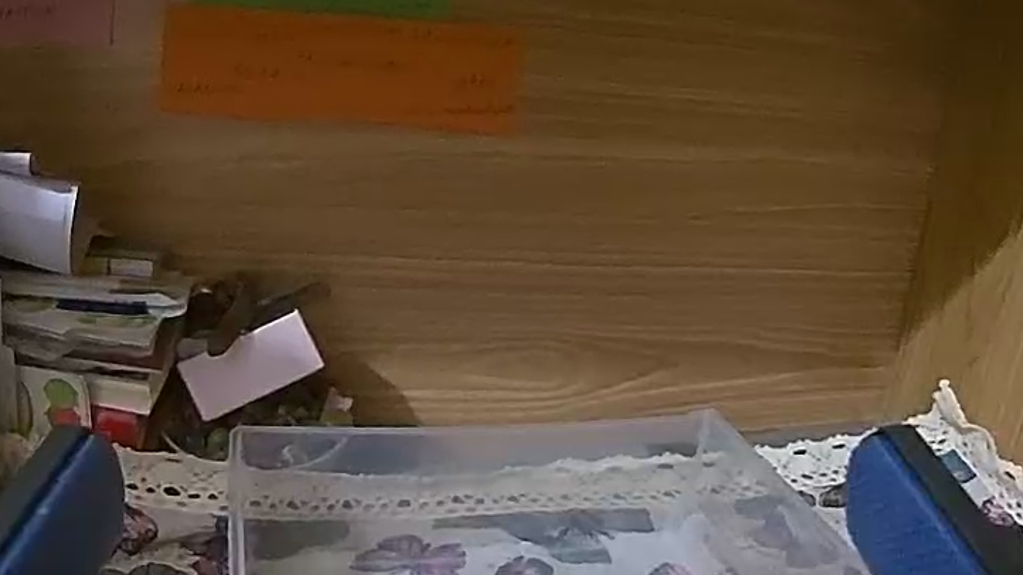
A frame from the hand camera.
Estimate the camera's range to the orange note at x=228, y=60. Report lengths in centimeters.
approximately 46.6 cm
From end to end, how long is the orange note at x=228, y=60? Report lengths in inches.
approximately 8.0 in
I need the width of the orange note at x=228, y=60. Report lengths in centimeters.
approximately 5.9 cm
